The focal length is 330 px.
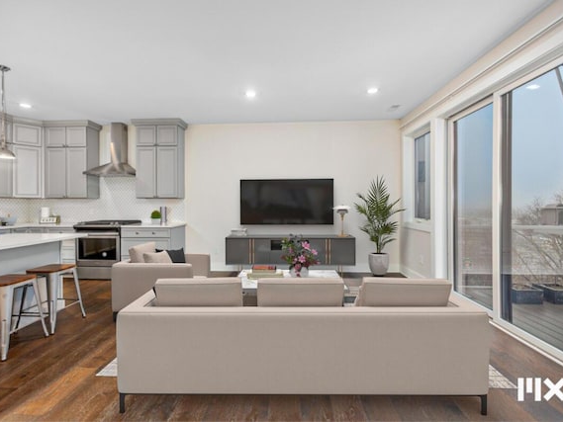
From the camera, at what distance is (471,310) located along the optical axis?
6.21 feet

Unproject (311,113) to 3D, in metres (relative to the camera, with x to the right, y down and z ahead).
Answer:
(0.48, -1.59, 5.30)

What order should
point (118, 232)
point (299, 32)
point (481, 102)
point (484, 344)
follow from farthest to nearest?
point (118, 232) → point (481, 102) → point (299, 32) → point (484, 344)

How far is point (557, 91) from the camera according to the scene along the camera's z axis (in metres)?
2.64

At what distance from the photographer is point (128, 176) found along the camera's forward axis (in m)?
5.89

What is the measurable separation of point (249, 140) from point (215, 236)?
1869mm

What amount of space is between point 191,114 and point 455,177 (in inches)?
159

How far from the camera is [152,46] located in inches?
121

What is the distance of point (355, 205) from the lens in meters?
5.76

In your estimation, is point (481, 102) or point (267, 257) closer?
point (481, 102)

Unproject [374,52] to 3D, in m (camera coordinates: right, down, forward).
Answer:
(0.92, -1.57, 3.27)

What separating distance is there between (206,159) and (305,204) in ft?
6.52

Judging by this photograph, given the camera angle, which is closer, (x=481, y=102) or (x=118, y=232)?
(x=481, y=102)

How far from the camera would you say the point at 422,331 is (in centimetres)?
187

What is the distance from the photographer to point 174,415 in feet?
6.08

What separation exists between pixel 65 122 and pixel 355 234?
5.50m

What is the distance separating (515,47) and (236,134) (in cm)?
416

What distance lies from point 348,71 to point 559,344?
3174mm

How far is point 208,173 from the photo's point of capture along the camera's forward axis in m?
5.94

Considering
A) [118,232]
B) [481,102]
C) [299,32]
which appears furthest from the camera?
[118,232]

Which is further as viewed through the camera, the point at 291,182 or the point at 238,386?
the point at 291,182

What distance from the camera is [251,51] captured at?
10.5 feet

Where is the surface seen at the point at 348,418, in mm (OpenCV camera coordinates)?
(379, 1177, 1856)
